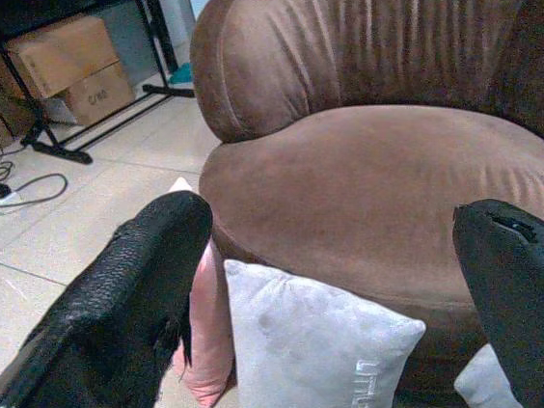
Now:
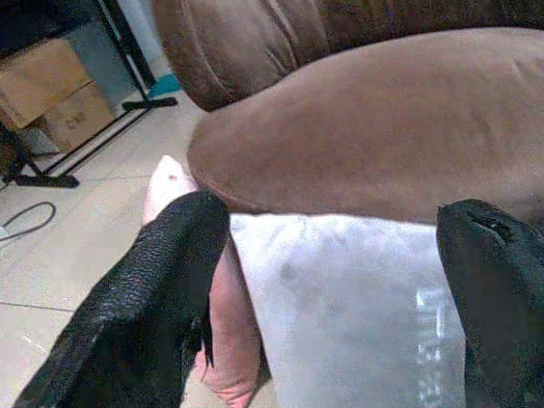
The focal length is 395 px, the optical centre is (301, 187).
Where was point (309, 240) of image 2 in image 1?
[285, 299]
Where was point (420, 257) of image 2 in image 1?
[365, 333]
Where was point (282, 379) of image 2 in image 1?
[246, 398]
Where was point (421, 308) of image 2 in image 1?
[359, 373]
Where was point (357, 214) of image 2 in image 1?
[327, 282]
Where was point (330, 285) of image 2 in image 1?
[295, 339]
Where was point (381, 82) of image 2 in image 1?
[373, 161]
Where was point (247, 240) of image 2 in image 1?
[237, 284]
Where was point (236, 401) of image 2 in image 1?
[206, 399]
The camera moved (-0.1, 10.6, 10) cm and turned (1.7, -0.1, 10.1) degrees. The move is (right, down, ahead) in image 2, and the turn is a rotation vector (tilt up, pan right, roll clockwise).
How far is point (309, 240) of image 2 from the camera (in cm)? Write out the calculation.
In image 1: (285, 299)
Lens distortion: small
Without the rotation = (285, 299) rotated by (-1.7, 0.1, -10.1) degrees = (307, 313)
Disparity in y = 313 - 240 = 73 px
Pixels from centre = 313 - 187 = 126 px
Depth = (focal length * move down - pixels from centre * move ahead) / disparity = (395 * 10.6 - 126 * 10) / 73 = (4187 - 1260) / 73 = 2927 / 73 = 40.1 cm
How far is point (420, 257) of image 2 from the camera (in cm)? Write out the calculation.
In image 1: (365, 333)
Lens distortion: small
Without the rotation = (365, 333) rotated by (-1.7, 0.1, -10.1) degrees = (392, 333)
Disparity in y = 333 - 257 = 76 px
Pixels from centre = 333 - 187 = 146 px
Depth = (focal length * move down - pixels from centre * move ahead) / disparity = (395 * 10.6 - 146 * 10) / 76 = (4187 - 1460) / 76 = 2727 / 76 = 35.9 cm
